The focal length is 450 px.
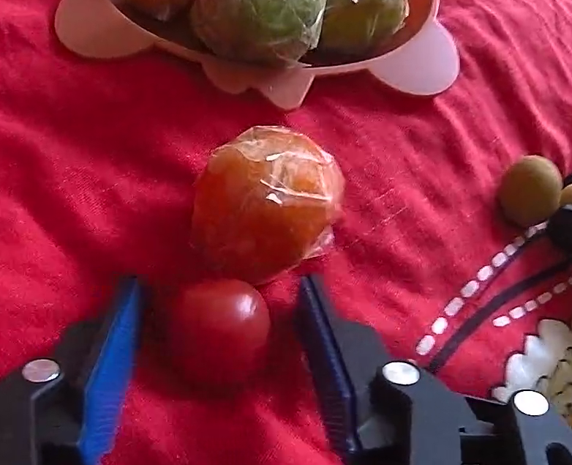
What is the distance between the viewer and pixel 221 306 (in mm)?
108

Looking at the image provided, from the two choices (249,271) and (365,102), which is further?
(365,102)

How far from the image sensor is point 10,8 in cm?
13.8

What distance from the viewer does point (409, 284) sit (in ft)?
0.448

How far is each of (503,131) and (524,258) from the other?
0.056 meters

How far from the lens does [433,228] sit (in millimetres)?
146

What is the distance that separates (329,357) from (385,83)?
0.343 feet

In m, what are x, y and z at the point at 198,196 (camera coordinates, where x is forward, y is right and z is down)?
(0.113, -0.022, -0.009)

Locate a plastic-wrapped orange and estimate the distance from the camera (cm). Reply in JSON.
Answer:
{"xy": [266, 203], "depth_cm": 10.7}

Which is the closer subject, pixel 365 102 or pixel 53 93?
pixel 53 93

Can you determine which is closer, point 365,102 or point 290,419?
point 290,419

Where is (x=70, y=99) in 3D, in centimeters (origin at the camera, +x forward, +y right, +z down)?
(13.3, -7.1, -4.4)

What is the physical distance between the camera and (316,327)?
0.332 feet

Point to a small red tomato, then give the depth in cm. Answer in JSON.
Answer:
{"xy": [219, 329], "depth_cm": 10.6}

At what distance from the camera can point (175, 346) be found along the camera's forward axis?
107 millimetres

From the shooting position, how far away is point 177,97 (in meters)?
0.142

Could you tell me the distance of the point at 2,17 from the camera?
0.134 m

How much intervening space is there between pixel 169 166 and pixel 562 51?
21.2 cm

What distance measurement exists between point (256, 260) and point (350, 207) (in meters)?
0.042
